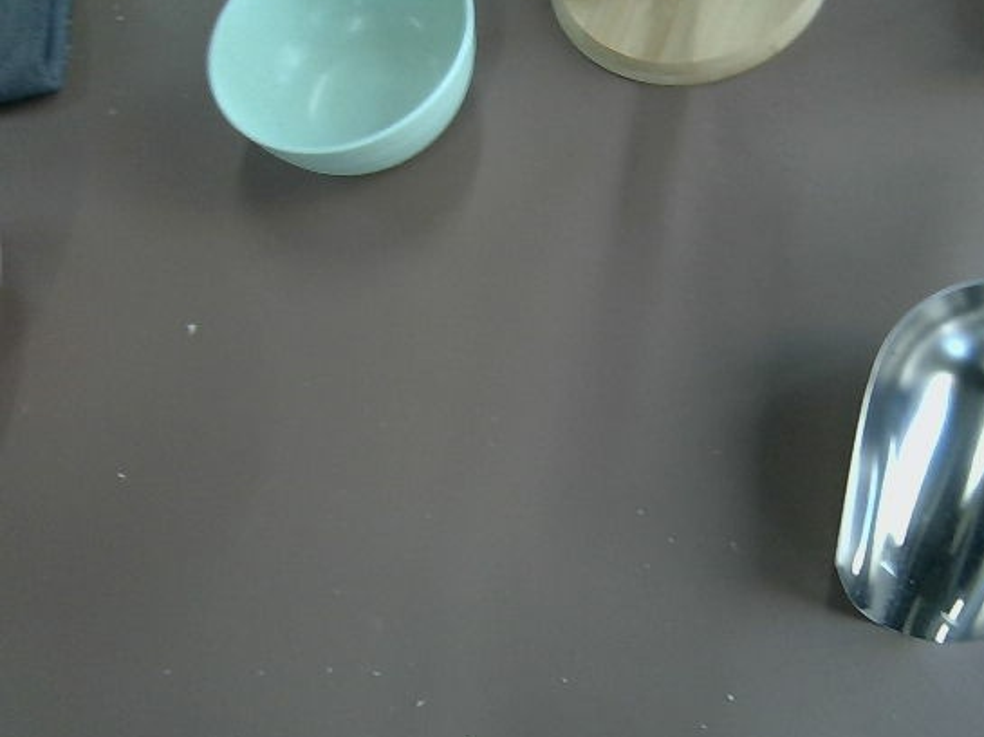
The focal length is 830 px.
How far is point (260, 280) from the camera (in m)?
0.409
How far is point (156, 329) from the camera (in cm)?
40.9
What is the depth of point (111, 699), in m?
0.366
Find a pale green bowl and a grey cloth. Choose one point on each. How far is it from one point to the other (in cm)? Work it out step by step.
Pale green bowl: pixel (343, 78), depth ~ 42.0 cm
Grey cloth: pixel (33, 9), depth ~ 46.4 cm
Gap in the image plane ~ 19.5 cm
Depth gap = 46.4 - 42.0 = 4.4 cm
Distance = sqrt(gap in the image plane**2 + depth gap**2) = sqrt(19.5**2 + 4.4**2) = 20.0 cm
